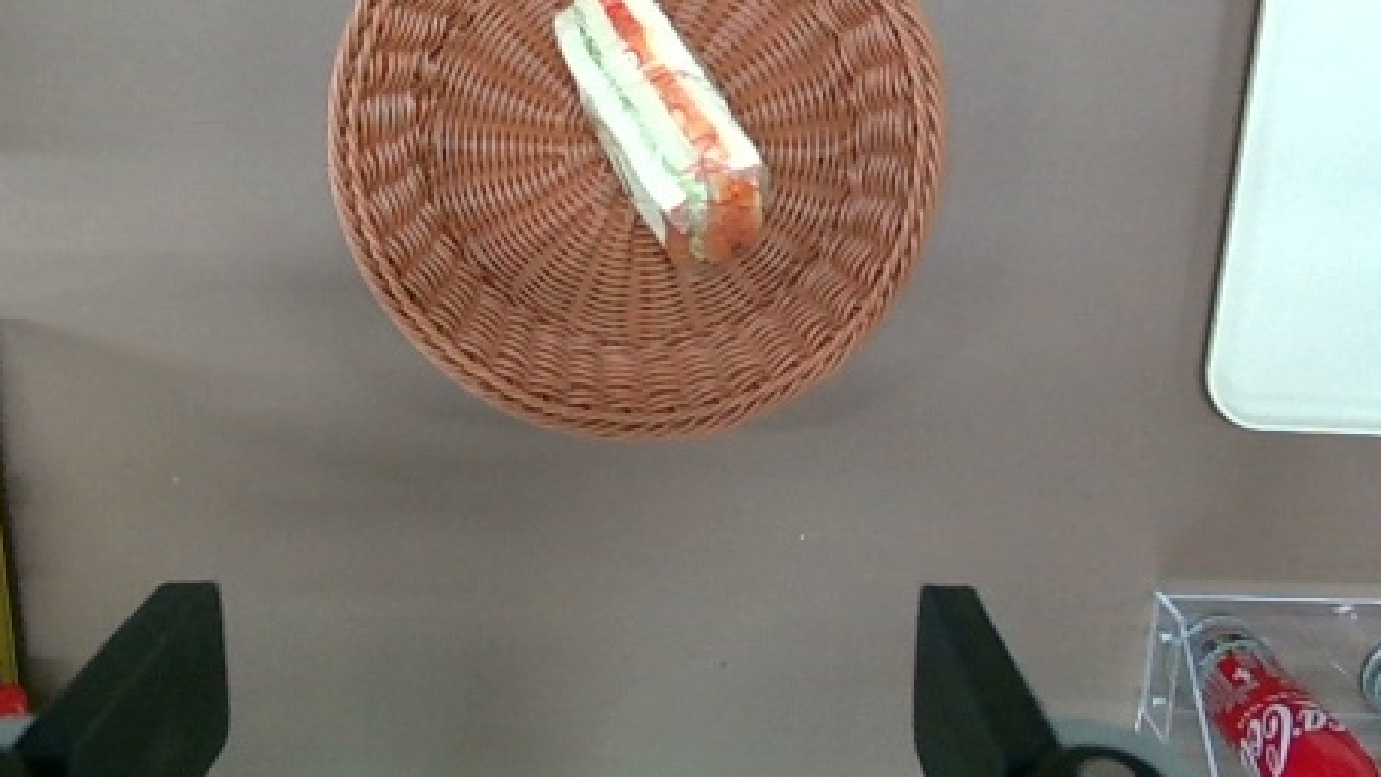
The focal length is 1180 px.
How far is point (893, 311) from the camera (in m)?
0.633
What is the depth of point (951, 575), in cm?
66.4
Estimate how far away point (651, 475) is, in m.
0.652
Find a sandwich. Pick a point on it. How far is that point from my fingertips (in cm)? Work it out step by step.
Where the fingertips would meet: pixel (579, 602), depth ~ 16.3 cm
Sandwich: pixel (660, 113), depth ~ 50.8 cm
Forward = object depth - fingertip depth = 50.8 - 16.3 = 34.5 cm
Right of the fingertips ~ 0.9 cm
Down from the fingertips ~ -10.0 cm
Distance = sqrt(forward**2 + right**2 + down**2) = sqrt(34.5**2 + 0.9**2 + (-10.0)**2) = 35.9 cm
